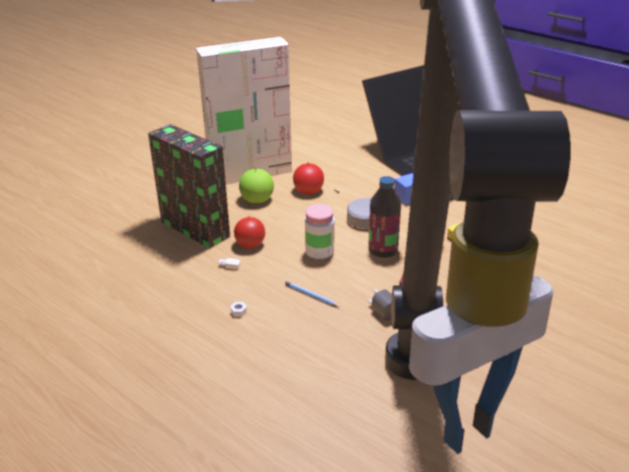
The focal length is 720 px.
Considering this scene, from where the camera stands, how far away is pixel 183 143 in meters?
1.44

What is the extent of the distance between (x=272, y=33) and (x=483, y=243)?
226.4 cm

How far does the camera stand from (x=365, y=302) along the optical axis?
53.34 inches

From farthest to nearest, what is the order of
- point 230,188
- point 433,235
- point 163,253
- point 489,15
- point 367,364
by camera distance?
1. point 230,188
2. point 163,253
3. point 367,364
4. point 433,235
5. point 489,15

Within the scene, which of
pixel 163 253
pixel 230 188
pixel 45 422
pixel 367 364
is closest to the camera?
pixel 45 422

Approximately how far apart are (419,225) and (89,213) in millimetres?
903

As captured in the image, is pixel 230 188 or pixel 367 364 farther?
pixel 230 188

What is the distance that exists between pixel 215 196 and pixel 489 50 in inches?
36.10

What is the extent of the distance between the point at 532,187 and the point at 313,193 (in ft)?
3.81

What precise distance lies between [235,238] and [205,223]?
68 mm

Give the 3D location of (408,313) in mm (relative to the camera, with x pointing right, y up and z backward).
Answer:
(146, -120, -1120)

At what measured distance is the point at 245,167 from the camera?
5.671 ft

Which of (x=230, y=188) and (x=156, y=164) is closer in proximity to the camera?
(x=156, y=164)

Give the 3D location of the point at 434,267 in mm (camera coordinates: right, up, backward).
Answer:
(177, -47, -1062)

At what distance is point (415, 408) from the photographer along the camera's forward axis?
3.717 ft

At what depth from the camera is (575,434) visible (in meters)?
1.09

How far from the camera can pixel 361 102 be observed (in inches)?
84.21

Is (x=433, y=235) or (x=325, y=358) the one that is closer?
(x=433, y=235)

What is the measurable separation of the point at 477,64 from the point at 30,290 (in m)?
1.07

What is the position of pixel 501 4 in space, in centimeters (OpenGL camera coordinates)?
(56.4, 69.8, -217.5)

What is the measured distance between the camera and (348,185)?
1726mm

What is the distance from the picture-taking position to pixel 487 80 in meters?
0.58

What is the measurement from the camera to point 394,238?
57.34 inches
